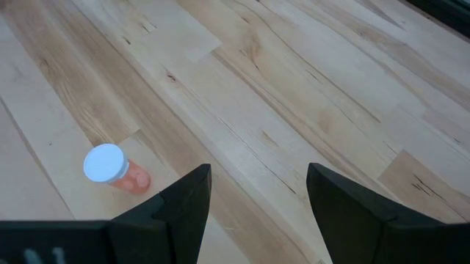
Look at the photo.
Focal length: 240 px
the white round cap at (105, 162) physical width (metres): 0.027
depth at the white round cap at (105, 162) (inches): 6.2
